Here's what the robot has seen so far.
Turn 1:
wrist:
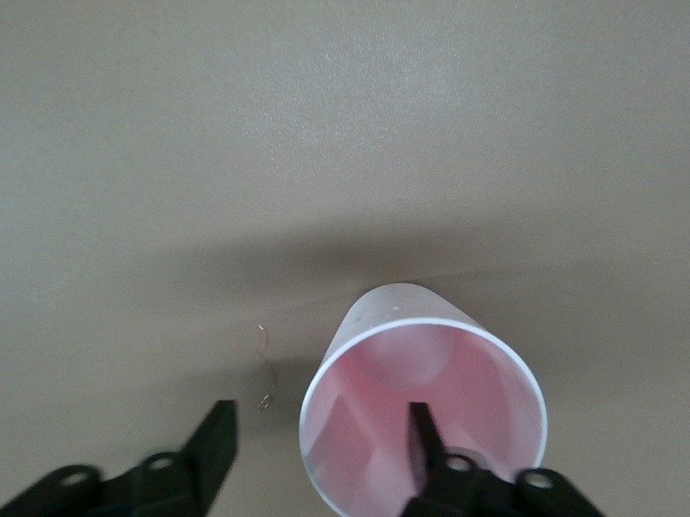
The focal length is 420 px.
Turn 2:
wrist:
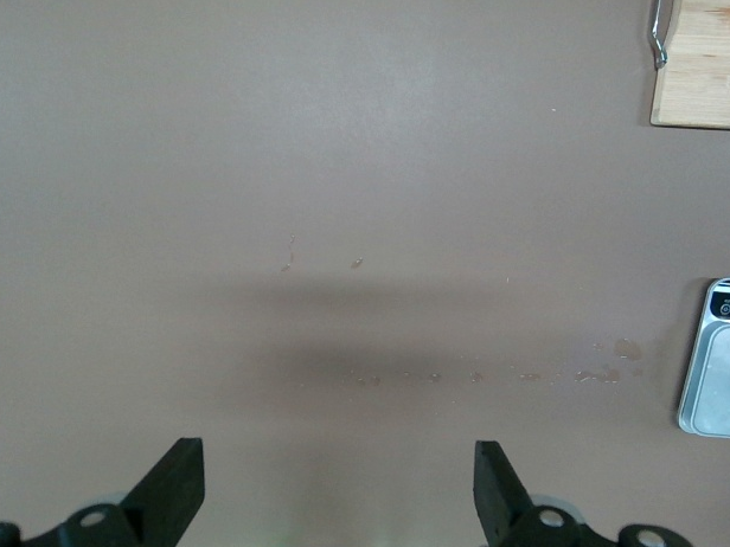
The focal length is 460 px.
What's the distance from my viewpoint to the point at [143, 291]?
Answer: approximately 562 millimetres
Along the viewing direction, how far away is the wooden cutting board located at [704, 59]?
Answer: approximately 497 millimetres
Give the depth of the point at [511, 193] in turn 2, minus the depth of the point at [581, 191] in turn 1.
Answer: 344 millimetres
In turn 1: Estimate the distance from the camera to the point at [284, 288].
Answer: approximately 201 millimetres
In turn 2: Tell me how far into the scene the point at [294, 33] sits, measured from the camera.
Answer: approximately 503 millimetres
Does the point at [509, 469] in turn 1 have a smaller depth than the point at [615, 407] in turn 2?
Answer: yep
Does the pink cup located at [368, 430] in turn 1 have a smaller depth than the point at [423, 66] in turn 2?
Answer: yep
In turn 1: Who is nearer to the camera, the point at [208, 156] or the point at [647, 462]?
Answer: the point at [208, 156]
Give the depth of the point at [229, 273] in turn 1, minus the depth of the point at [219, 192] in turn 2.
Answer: -338 millimetres
